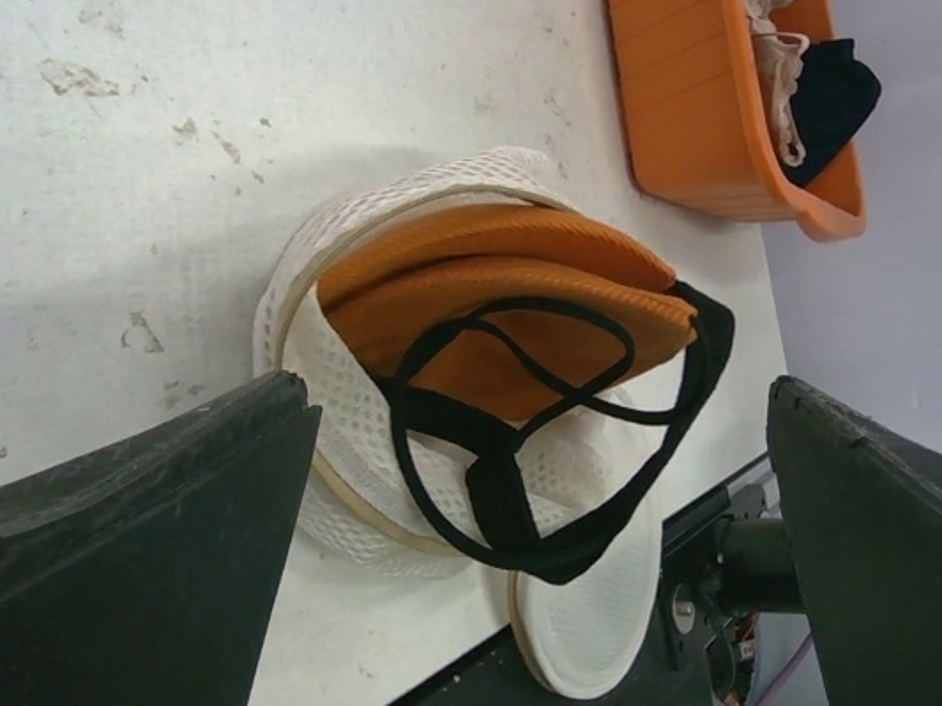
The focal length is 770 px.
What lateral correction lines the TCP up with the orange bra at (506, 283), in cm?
left: 1.2 centimetres
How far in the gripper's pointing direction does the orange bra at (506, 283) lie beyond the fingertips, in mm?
64 millimetres
